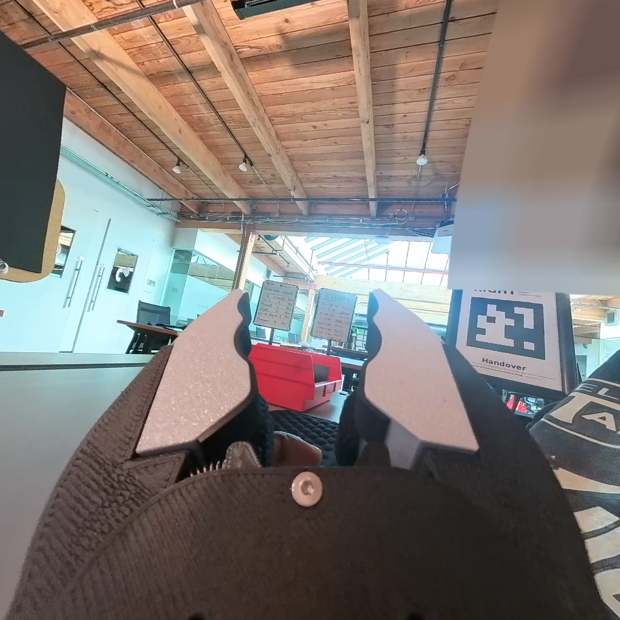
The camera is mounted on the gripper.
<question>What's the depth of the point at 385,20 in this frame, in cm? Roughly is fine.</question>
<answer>207 centimetres</answer>
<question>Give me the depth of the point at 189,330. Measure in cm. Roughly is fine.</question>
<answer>10 centimetres</answer>
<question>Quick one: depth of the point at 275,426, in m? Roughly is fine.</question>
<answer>0.31 metres</answer>
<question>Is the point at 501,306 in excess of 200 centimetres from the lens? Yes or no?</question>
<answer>no</answer>
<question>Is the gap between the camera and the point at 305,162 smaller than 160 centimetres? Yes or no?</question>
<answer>no</answer>
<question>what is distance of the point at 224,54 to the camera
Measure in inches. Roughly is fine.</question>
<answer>92 inches</answer>
